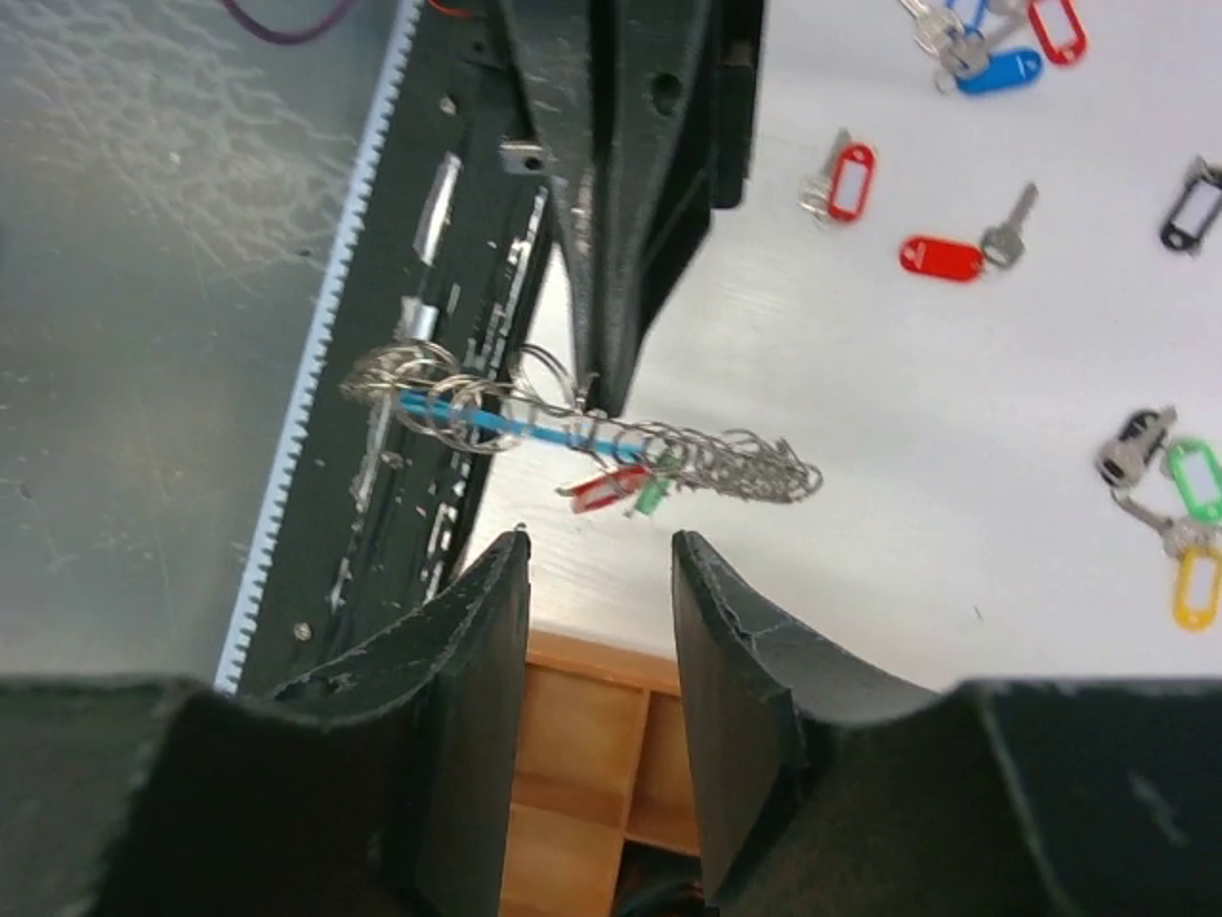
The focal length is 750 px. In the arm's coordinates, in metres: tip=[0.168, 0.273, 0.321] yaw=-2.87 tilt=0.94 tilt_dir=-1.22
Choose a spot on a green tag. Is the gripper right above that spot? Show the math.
Green tag: at (1194, 469)
Spot straight below the gripper: (658, 511)
Offset right in the image: about 0.306 m
Offset up in the image: about 0.026 m
Image right, in the arm's axes = (cos(yaw), sin(yaw)) = (cos(-2.87), sin(-2.87)) = (-0.963, -0.268)
Image up, in the arm's axes = (-sin(yaw), cos(yaw)) = (0.268, -0.963)
Move = offset right * image right + offset up * image up = 0.306 * (-0.963, -0.268) + 0.026 * (0.268, -0.963) = (-0.288, -0.107) m
Target = tip + move = (0.168, 0.273) + (-0.288, -0.107) = (-0.120, 0.166) m
Distance to move = sqrt((-0.288)^2 + (-0.107)^2) = 0.307 m
Lined up (within 0.02 m)? 0.307 >= 0.02, so no
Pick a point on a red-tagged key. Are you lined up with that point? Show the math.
Red-tagged key: at (944, 258)
Spot straight below the gripper: (658, 511)
Offset right in the image: about 0.169 m
Offset up in the image: about 0.150 m
Image right, in the arm's axes = (cos(yaw), sin(yaw)) = (cos(-2.87), sin(-2.87)) = (-0.963, -0.268)
Image up, in the arm's axes = (-sin(yaw), cos(yaw)) = (0.268, -0.963)
Move = offset right * image right + offset up * image up = 0.169 * (-0.963, -0.268) + 0.150 * (0.268, -0.963) = (-0.123, -0.190) m
Target = tip + move = (0.168, 0.273) + (-0.123, -0.190) = (0.045, 0.083) m
Distance to move = sqrt((-0.123)^2 + (-0.190)^2) = 0.226 m
Lined up (within 0.02 m)? 0.226 >= 0.02, so no
